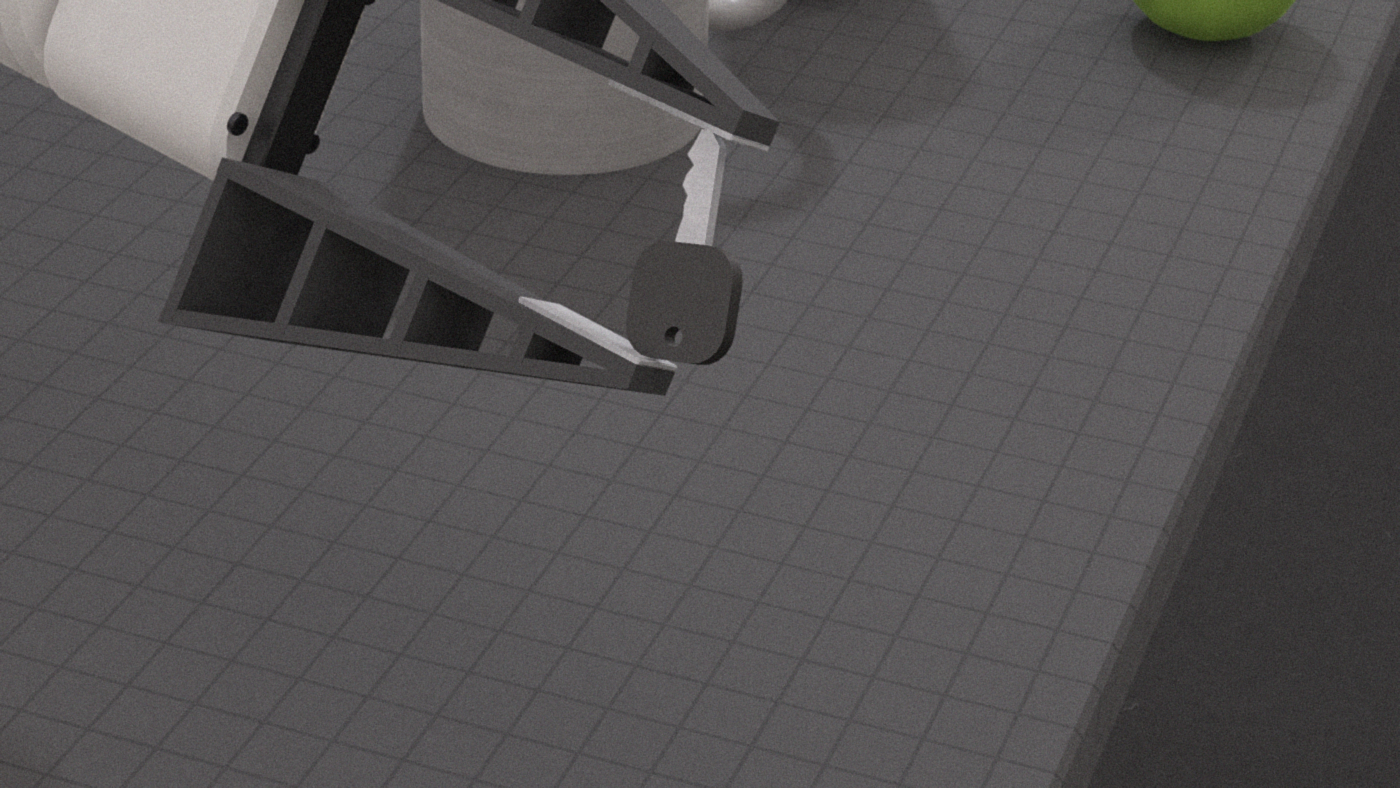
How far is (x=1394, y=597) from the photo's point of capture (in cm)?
222.6

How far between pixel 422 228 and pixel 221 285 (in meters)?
0.217

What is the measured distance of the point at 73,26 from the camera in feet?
2.070

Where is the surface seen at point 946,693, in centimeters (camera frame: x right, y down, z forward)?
(5.5, 6.6, 65.3)

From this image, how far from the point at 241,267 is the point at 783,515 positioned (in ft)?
0.525

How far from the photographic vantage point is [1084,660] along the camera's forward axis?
66.5cm

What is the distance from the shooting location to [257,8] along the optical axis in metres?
0.604

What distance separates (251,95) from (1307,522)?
5.902 feet

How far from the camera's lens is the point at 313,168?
0.855 meters

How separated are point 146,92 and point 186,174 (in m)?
0.233

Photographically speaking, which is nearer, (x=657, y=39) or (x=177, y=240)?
(x=657, y=39)

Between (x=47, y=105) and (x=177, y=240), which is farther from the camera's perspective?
(x=47, y=105)

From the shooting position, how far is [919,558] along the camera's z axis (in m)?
0.697

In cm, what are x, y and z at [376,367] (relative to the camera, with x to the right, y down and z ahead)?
(-8.4, -0.7, 76.2)

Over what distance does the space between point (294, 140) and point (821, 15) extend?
1.204 ft

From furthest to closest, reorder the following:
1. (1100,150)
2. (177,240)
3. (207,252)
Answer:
1. (1100,150)
2. (177,240)
3. (207,252)

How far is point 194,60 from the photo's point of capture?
61.2cm

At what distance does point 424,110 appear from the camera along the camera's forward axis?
882mm

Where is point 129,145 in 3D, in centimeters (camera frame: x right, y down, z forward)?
(-16.7, -7.3, 86.3)

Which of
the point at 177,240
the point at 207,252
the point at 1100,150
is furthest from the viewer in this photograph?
the point at 1100,150

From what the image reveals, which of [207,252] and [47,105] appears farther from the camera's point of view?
[47,105]

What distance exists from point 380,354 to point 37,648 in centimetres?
12.7

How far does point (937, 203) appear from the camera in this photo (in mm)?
847
